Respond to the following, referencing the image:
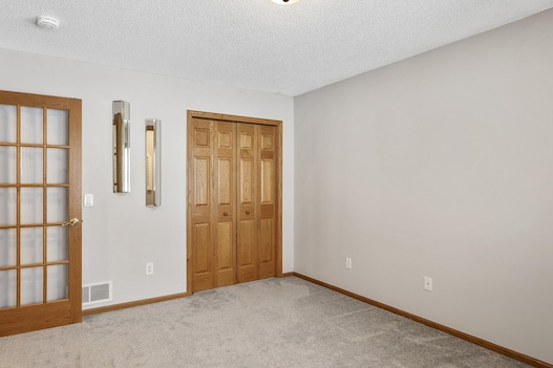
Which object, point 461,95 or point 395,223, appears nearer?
point 461,95

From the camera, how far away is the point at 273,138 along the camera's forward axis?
4982 millimetres

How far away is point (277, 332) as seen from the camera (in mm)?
3141

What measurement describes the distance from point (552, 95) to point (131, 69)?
3.78 meters

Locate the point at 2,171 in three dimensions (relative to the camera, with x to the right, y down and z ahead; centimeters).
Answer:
(-240, -11, 335)

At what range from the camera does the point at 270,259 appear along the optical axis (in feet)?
16.3

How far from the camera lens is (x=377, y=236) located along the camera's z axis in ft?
12.2

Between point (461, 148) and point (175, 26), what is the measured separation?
2450 millimetres

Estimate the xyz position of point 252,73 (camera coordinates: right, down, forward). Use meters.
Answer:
(-0.26, -1.20, 3.96)

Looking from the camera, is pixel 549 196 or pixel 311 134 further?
pixel 311 134

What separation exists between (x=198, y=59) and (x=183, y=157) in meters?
1.20

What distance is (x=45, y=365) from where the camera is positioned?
2.71 metres

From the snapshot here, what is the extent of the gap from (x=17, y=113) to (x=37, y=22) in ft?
3.17

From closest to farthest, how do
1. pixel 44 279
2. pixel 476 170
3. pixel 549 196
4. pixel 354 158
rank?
1. pixel 549 196
2. pixel 476 170
3. pixel 44 279
4. pixel 354 158

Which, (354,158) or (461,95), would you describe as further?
(354,158)

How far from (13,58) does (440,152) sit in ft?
12.7

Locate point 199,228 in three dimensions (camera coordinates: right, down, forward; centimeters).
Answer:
(-91, 53, 443)

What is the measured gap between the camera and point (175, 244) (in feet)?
13.8

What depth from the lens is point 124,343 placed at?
303 cm

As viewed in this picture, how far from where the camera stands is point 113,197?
12.5ft

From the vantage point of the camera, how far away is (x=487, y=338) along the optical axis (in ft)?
8.88

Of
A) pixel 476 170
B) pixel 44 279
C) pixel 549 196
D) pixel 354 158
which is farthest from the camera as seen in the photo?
pixel 354 158

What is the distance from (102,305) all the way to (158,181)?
53.4 inches
